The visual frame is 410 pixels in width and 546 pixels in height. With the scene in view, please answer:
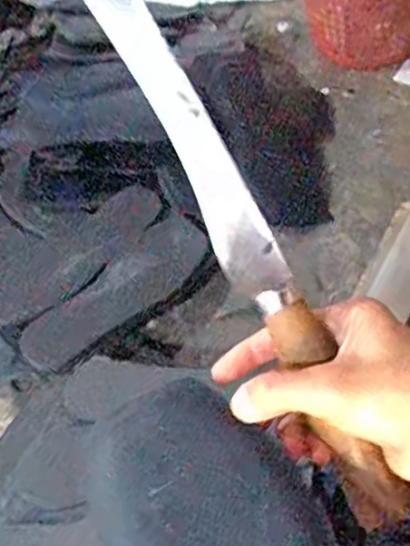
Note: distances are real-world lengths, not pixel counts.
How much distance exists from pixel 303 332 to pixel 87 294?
49.6cm

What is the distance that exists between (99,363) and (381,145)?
1.582 feet

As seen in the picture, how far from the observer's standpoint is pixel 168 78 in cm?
30.9

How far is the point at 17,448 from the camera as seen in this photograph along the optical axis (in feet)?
2.207

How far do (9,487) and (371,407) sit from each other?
1.500ft

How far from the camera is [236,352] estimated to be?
344 millimetres

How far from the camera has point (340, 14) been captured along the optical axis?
3.150 ft

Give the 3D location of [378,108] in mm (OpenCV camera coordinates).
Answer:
(254, -240, 919)

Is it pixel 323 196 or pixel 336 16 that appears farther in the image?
pixel 336 16

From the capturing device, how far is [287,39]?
3.669ft

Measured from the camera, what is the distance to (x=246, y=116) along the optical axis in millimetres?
891

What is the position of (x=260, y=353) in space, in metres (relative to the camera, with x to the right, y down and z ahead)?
(0.031, 0.044, 0.342)

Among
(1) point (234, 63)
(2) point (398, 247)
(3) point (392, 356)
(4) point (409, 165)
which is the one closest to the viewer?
(3) point (392, 356)

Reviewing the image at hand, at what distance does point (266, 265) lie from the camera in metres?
0.321

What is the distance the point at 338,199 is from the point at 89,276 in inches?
13.36

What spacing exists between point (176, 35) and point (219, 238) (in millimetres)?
721

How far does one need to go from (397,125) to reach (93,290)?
0.478 metres

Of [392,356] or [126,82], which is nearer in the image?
[392,356]

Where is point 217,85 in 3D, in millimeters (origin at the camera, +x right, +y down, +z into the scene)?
(18, -264, 906)

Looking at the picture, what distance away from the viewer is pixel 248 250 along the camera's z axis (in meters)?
0.321

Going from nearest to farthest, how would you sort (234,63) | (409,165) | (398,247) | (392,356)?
(392,356)
(398,247)
(409,165)
(234,63)

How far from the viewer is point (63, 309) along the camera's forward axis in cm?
77.8

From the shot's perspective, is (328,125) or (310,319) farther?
(328,125)
